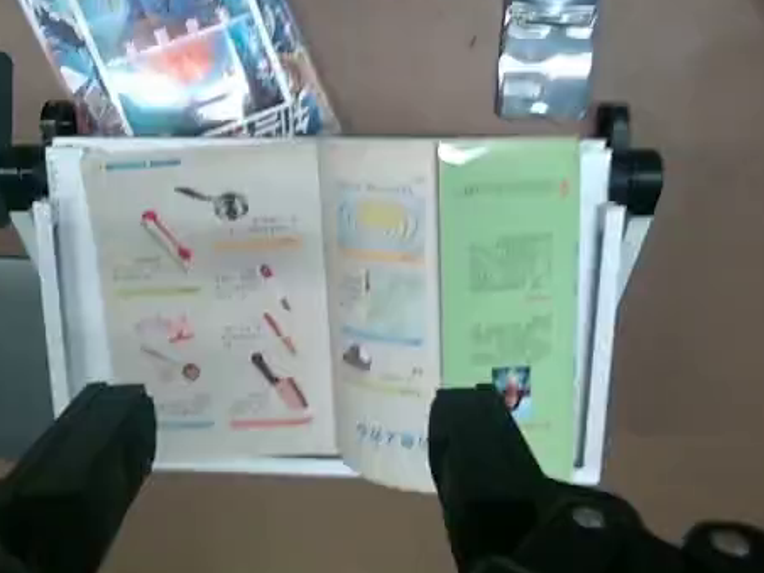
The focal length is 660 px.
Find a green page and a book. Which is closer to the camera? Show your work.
Green page: at (507, 191), depth ≈ 40.8 cm
Book: at (298, 288), depth ≈ 47.2 cm
Compare the depths: 40.8 < 47.2
Closer: green page
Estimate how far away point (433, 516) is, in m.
0.65
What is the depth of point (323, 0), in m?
0.56
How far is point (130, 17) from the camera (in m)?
0.53
